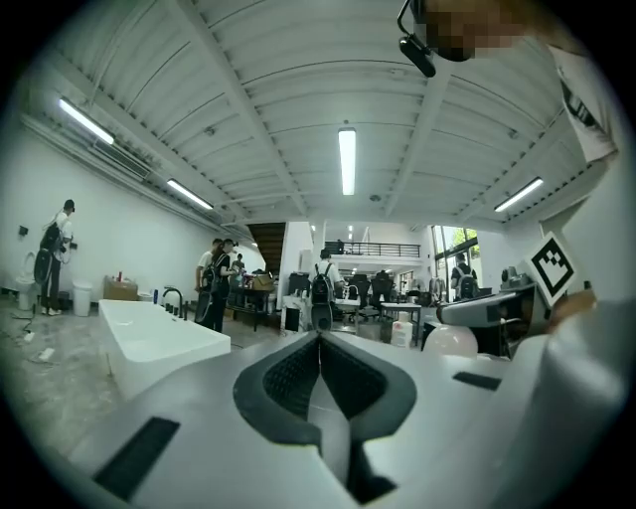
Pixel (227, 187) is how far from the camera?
293.6cm
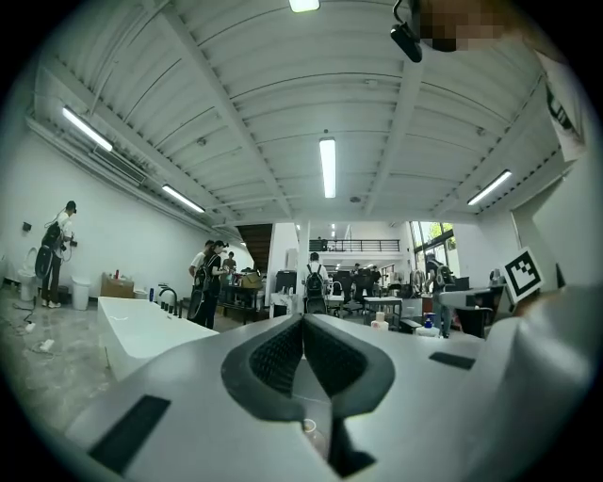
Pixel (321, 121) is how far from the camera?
147.7cm
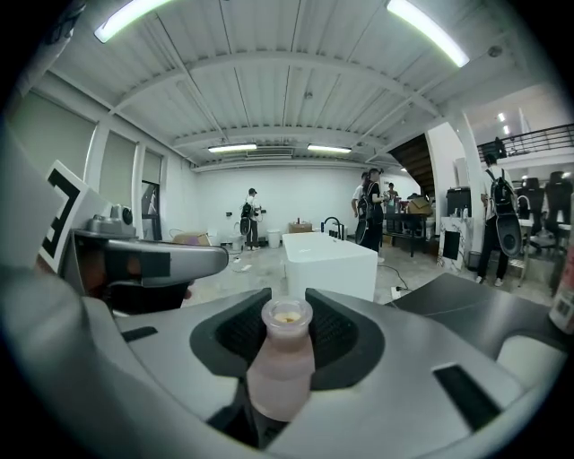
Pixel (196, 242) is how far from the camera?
205.2cm
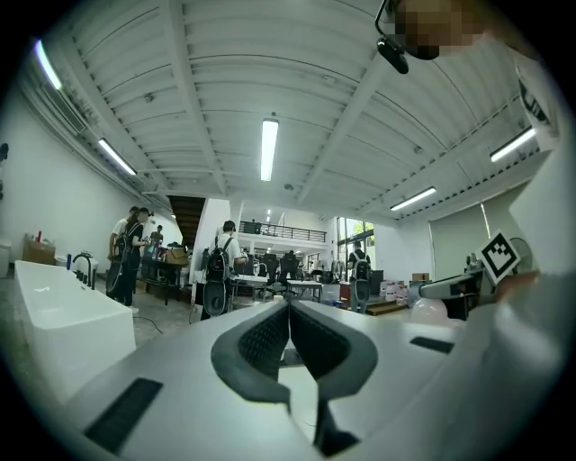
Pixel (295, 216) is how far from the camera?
535.3cm
